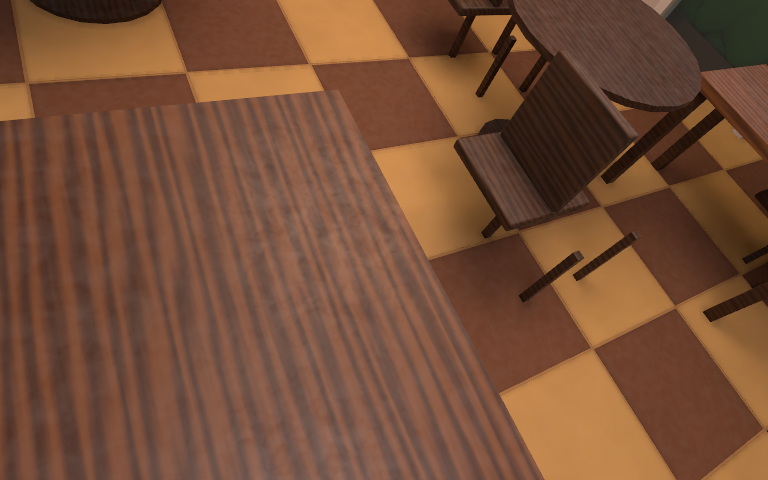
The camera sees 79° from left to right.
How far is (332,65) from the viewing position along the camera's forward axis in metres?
2.503

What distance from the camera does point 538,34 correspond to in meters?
1.747

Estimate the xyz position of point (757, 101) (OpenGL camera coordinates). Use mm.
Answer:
(1691, 627, -2106)

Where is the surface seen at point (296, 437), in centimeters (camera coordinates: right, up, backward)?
(-15.0, -33.9, -79.9)

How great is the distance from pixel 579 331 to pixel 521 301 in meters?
0.292

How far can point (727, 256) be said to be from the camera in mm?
2636

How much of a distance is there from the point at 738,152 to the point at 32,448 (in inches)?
160.21

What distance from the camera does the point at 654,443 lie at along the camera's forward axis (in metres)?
1.883

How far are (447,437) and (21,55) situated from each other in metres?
2.299

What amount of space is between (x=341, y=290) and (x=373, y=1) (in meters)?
2.546

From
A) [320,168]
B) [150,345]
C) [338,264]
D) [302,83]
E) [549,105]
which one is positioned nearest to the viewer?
[150,345]

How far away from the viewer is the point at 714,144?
127.10 inches

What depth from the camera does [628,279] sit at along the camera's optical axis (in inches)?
91.23

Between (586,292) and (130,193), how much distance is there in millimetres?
1959

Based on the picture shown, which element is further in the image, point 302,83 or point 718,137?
point 718,137

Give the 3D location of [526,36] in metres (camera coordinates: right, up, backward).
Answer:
(0.539, 0.769, -1.758)

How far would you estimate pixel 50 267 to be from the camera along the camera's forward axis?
82.6 cm

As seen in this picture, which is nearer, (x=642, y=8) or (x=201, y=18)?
(x=642, y=8)

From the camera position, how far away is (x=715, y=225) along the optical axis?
275.3cm

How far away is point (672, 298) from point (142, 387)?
7.955 ft

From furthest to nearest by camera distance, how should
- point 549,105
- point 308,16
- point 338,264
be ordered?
point 308,16 → point 549,105 → point 338,264

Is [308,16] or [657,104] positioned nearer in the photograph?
[657,104]

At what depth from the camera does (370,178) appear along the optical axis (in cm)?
114.6
